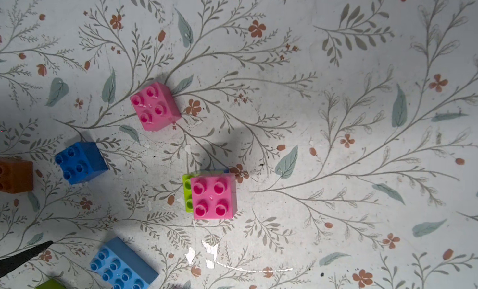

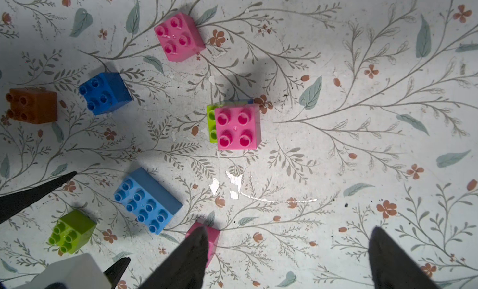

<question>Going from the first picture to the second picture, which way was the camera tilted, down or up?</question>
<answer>down</answer>
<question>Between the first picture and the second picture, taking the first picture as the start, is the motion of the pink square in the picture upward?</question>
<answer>yes</answer>
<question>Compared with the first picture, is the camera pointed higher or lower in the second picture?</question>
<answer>lower</answer>
